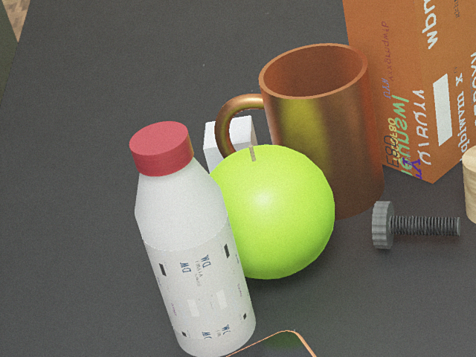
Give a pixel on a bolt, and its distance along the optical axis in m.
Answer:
(407, 225), 0.541 m

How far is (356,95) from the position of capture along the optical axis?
544 mm

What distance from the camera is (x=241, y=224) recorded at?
50.9 cm

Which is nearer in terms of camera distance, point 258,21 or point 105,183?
point 105,183

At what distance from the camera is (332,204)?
1.743ft

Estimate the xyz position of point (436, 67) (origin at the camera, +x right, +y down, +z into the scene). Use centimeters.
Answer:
(12.2, -6.8, 55.7)

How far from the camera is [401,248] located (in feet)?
1.81

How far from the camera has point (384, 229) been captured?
537 millimetres

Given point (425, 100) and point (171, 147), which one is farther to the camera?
point (425, 100)

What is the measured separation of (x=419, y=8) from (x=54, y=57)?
44.8 centimetres

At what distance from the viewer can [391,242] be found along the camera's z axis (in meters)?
0.55

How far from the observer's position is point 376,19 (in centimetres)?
55.3

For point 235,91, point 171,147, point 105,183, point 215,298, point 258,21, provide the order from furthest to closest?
point 258,21 → point 235,91 → point 105,183 → point 215,298 → point 171,147

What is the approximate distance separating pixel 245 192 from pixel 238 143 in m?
0.12

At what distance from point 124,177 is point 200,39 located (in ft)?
0.70

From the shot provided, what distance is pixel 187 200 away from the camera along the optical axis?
45.6 cm

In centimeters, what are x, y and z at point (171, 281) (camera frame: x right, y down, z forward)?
(-3.5, 5.4, 48.1)

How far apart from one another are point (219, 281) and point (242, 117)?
193 millimetres
